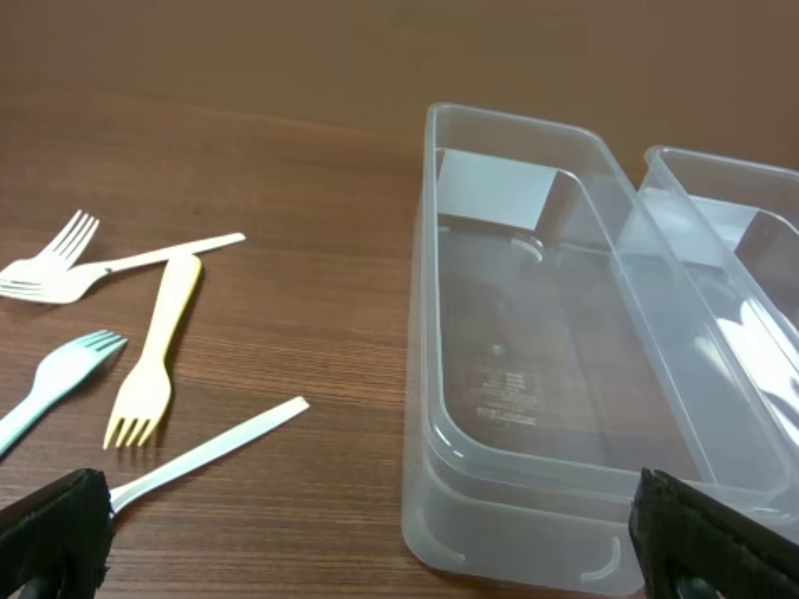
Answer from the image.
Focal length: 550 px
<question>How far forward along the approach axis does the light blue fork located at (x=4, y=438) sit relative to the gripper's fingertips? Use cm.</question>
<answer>12.8cm along the approach axis.</answer>
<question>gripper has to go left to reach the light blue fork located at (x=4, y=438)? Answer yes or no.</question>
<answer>Yes.</answer>
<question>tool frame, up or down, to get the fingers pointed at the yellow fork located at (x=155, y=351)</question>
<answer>The gripper should go down.</answer>
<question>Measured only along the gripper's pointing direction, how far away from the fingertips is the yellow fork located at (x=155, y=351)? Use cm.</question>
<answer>Close to 19.0cm.</answer>
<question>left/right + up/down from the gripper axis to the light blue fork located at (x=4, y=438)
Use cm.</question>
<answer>Move 17.3cm to the left and 9.6cm down.</answer>
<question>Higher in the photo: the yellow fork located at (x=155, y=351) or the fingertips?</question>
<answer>The yellow fork located at (x=155, y=351) is higher in the photo.</answer>
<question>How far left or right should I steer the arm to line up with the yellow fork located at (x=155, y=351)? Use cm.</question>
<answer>12.2cm to the left, more or less.</answer>
